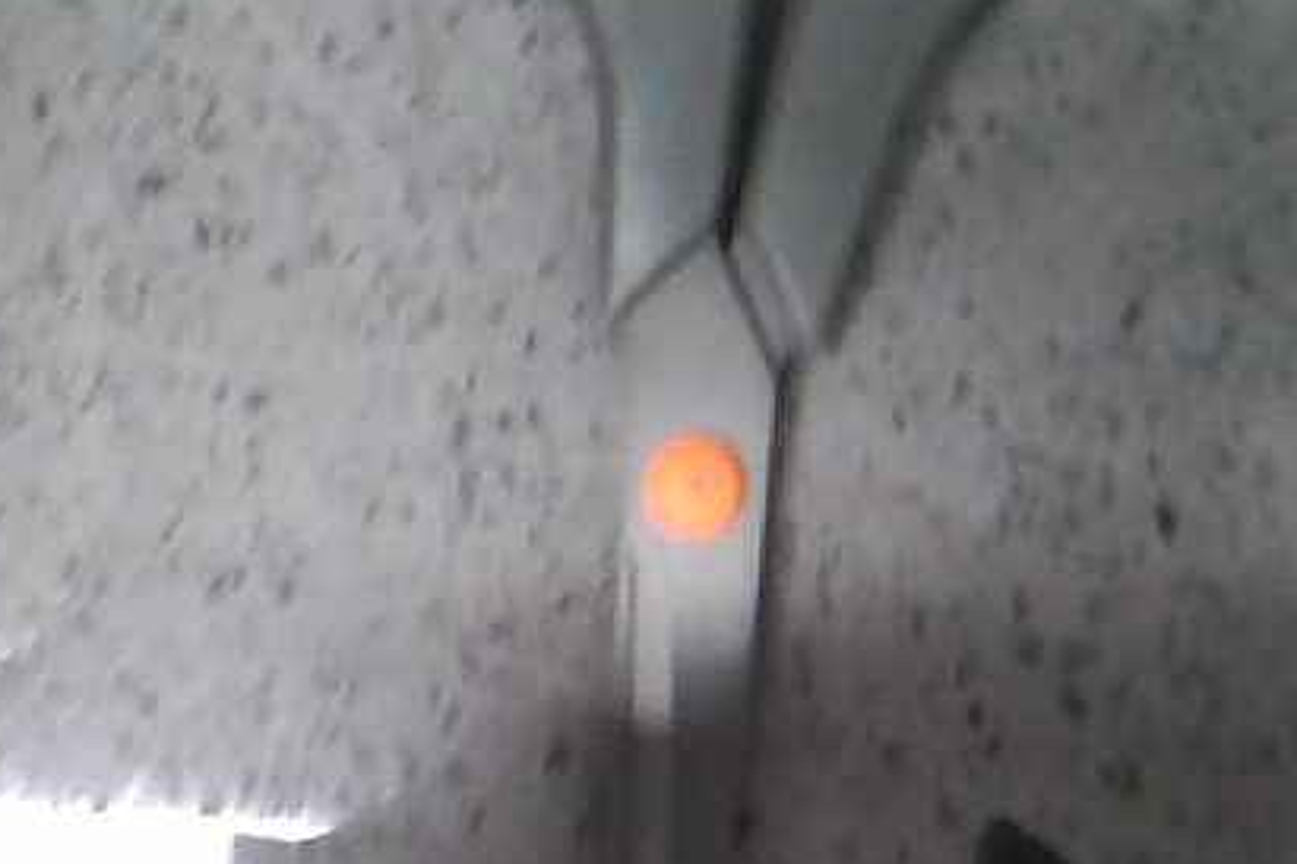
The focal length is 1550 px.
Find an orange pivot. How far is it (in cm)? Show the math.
Position in the image: (694, 482)
Edge pixels: (643, 487), (748, 487)
Size in pixels = 748 - 643 = 105 px
Actual size: about 1.1 cm
Depth = focal length * actual size / size in pixels = 1550 * 1.1 / 105 = 16.2 cm
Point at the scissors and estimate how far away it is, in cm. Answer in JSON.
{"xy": [773, 7], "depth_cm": 15.8}
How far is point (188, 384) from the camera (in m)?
0.166
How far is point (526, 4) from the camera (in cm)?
16.4
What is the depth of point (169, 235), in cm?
16.5
